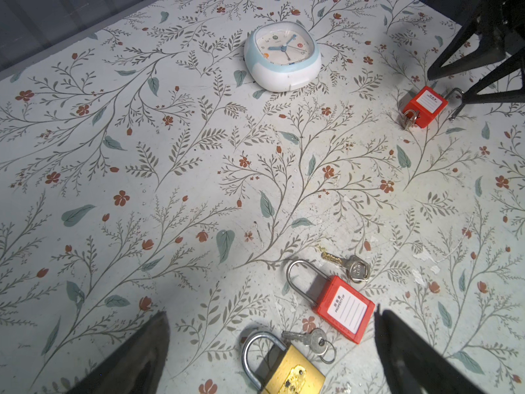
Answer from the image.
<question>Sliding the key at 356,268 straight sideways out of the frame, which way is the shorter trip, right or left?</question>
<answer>right</answer>
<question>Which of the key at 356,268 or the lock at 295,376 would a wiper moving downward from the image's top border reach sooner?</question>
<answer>the key</answer>
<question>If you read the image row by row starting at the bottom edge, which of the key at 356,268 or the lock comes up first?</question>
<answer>the lock</answer>
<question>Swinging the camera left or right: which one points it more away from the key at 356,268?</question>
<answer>left</answer>
